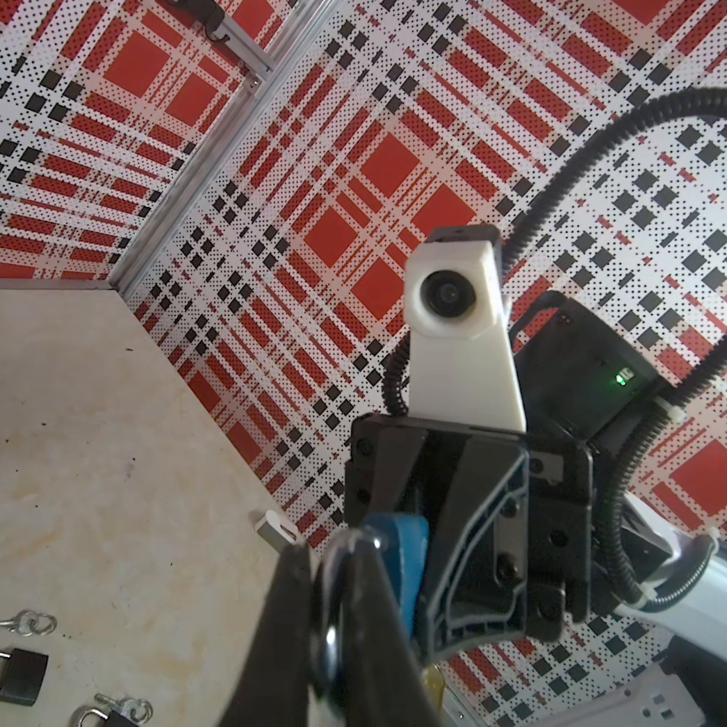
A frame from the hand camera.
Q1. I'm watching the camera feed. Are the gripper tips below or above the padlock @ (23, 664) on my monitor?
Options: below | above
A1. above

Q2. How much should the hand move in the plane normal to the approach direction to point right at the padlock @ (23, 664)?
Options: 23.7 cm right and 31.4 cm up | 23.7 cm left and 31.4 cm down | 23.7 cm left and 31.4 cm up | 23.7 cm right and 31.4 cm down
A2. 23.7 cm left and 31.4 cm down

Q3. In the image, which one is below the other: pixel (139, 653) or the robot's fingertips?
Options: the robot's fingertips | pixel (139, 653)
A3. pixel (139, 653)

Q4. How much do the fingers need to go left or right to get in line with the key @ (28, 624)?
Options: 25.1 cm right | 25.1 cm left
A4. 25.1 cm left

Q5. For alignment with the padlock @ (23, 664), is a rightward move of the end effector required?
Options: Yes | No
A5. No

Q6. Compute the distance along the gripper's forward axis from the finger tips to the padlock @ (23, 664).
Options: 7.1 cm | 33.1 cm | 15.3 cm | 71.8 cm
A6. 15.3 cm

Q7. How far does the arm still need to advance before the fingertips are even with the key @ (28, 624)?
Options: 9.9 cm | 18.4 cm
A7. 18.4 cm

